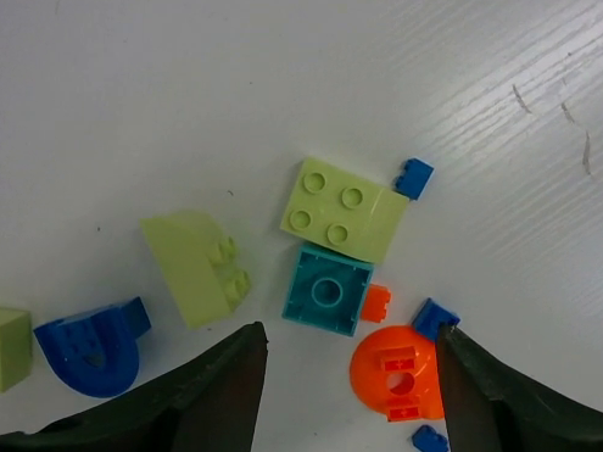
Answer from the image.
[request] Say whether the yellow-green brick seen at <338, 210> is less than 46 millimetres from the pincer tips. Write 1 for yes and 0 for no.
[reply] 0
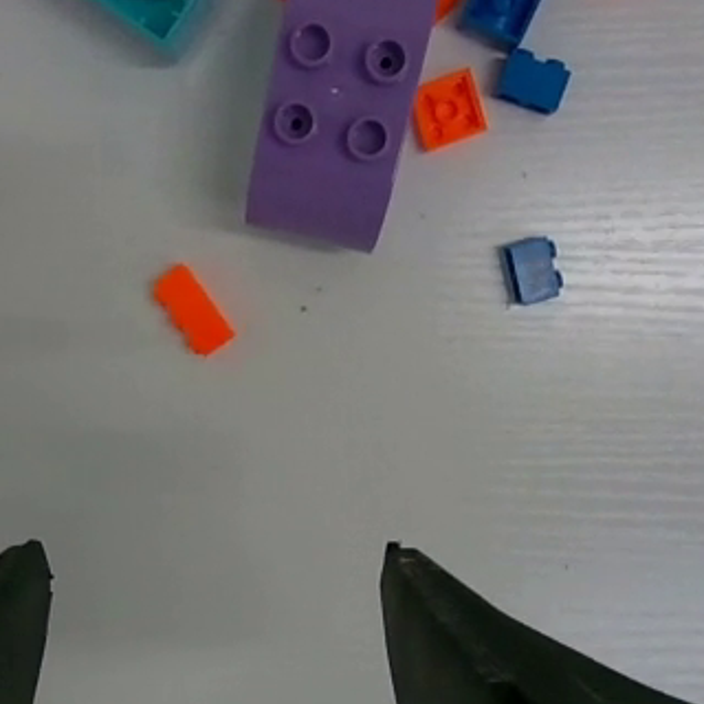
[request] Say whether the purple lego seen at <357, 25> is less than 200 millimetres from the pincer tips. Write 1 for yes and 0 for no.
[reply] 1
